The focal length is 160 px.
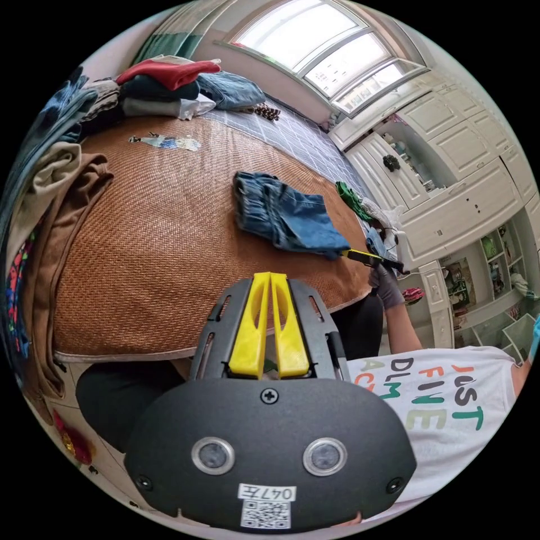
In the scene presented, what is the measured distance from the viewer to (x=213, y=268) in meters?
0.277

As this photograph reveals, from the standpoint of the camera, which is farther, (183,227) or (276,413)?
(183,227)

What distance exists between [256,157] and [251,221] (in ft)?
1.341

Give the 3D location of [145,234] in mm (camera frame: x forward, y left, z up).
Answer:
(213, 213, 68)

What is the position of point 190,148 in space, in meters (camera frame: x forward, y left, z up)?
(0.344, 0.238, 0.371)

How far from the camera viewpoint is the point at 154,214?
0.235 meters

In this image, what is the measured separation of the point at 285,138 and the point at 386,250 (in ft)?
4.102

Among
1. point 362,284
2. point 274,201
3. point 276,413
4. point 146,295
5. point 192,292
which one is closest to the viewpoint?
point 276,413

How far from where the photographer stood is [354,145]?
164.2 cm

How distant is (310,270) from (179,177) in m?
0.437

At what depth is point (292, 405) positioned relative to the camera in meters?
0.043

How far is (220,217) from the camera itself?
0.326 metres

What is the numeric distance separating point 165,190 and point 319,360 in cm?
38.0

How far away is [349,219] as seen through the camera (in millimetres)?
925

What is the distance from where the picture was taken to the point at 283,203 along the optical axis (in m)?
0.421

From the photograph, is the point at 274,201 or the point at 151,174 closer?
the point at 151,174

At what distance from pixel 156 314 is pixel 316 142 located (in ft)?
6.811

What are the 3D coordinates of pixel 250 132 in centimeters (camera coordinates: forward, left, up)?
(59.3, 10.6, 70.2)

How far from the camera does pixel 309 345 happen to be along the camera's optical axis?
70 millimetres

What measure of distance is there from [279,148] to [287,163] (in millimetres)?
140

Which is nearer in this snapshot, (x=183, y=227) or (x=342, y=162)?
(x=183, y=227)

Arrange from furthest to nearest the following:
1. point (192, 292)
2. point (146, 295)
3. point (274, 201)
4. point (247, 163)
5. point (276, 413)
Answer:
point (247, 163) → point (274, 201) → point (192, 292) → point (146, 295) → point (276, 413)

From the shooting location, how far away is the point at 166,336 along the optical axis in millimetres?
203
